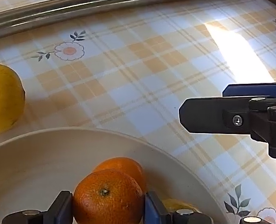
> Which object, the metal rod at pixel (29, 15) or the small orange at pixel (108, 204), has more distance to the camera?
the metal rod
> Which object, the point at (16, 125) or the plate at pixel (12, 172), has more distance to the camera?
the point at (16, 125)
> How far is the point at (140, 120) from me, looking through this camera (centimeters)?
26.8 cm
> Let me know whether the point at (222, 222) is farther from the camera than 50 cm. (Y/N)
N
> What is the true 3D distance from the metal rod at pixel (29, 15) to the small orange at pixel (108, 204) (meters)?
0.246 m
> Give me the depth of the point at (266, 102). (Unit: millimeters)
129 mm
